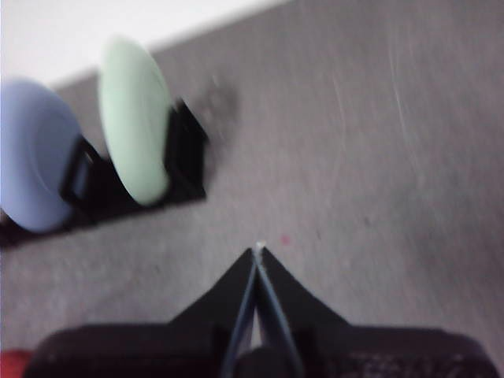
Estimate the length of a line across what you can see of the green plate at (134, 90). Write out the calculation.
True span ≈ 16.6 cm
Opposite edges: (134, 42), (134, 198)
Span in the image = 198 - 42 = 156 px
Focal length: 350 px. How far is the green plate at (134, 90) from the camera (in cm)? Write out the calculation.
Depth = focal length · true span / span in the image = 350 · 16.6 / 156 = 37.2 cm
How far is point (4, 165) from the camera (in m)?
0.370
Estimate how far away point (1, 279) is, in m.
0.508
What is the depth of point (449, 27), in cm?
48.1
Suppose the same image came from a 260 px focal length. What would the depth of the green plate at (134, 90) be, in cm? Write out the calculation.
Depth = focal length · true span / span in the image = 260 · 16.6 / 156 = 27.7 cm
